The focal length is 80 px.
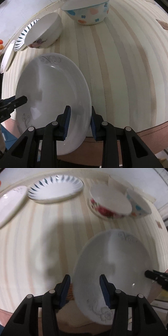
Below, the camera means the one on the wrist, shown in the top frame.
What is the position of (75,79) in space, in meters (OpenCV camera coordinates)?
(-0.012, -0.007, 0.115)

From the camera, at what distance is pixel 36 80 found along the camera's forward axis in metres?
0.152

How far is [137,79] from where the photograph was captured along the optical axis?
0.117 metres

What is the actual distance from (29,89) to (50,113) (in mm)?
75

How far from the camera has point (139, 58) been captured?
12.0cm

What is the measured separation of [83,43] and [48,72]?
9.5 centimetres

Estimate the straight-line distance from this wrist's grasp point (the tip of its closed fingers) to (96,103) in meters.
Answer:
0.029

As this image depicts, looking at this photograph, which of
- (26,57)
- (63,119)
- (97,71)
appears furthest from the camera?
(26,57)

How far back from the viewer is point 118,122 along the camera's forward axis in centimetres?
11.5

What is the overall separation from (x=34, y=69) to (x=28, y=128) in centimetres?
12.5

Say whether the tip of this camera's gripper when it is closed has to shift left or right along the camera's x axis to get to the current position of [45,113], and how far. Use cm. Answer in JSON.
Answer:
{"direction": "left", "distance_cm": 7.4}

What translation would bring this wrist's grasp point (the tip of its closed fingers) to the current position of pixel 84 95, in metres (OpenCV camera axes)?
(0.006, -0.028, -0.026)

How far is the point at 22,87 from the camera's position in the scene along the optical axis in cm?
14.4

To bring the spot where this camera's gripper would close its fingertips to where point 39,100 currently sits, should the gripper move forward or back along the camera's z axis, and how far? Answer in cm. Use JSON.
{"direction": "forward", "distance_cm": 2.3}

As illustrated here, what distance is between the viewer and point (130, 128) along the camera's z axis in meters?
0.061

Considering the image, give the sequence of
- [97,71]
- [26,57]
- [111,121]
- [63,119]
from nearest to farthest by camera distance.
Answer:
[63,119] → [111,121] → [97,71] → [26,57]

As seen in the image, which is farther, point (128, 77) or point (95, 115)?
point (128, 77)

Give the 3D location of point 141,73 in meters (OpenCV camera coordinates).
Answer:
(0.104, -0.020, 0.116)

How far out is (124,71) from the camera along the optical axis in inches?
4.96

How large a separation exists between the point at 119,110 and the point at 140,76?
0.237 ft

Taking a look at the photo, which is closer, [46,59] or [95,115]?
[95,115]

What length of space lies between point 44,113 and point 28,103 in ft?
0.168

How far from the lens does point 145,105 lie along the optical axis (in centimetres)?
10.6

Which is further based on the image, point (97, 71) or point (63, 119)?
point (97, 71)

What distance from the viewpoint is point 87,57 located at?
14.8 centimetres

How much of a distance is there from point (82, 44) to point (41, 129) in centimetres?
16.5

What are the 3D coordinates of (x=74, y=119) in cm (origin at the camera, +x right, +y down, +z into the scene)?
(-1.5, 5.6, 11.8)
